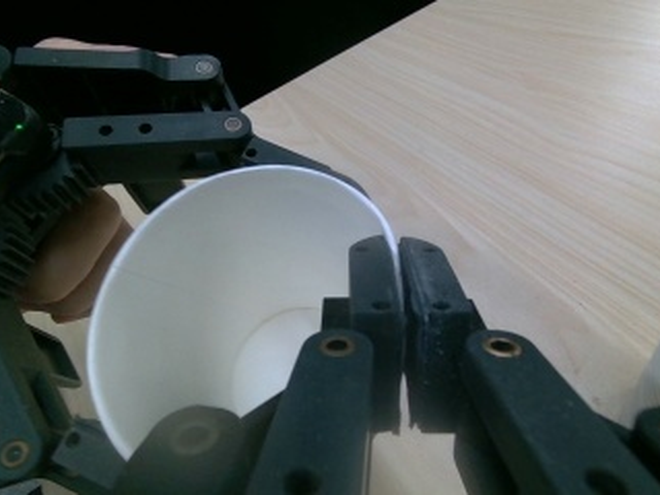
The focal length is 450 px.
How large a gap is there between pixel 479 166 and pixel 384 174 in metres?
0.07

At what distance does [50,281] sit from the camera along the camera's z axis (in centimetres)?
14.5

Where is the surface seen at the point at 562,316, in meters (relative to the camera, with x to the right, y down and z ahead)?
(0.116, 0.035, 0.218)

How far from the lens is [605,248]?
0.24 m

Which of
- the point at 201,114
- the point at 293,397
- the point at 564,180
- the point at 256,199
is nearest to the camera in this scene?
the point at 293,397

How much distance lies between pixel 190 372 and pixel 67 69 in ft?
0.30

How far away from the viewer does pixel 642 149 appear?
0.27 metres

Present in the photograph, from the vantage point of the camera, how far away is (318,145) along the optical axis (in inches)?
14.60

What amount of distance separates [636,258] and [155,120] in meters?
0.24

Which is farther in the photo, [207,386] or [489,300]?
[489,300]

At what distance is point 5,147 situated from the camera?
4.36 inches

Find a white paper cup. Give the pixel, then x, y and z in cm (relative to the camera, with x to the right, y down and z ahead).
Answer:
[225, 300], at (-3.0, 1.5, 13.4)

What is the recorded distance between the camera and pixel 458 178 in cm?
30.2

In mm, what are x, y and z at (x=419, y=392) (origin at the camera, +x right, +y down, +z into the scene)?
(16, 26, 80)

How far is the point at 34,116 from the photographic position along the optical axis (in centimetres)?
11.5

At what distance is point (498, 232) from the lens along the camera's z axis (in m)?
0.26

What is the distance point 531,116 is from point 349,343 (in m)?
0.32

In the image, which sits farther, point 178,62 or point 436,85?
point 436,85
